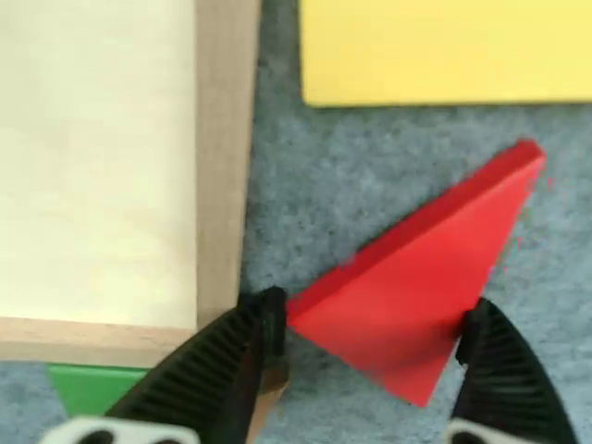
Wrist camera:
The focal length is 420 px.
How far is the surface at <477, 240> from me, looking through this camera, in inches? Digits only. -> 3.6
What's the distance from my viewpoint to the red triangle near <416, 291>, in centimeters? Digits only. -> 10.2
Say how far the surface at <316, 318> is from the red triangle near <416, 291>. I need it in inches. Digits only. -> 1.0
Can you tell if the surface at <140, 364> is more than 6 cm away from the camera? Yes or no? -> Yes
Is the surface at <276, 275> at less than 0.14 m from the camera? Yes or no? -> Yes
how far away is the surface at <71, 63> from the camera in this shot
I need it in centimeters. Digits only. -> 7.5
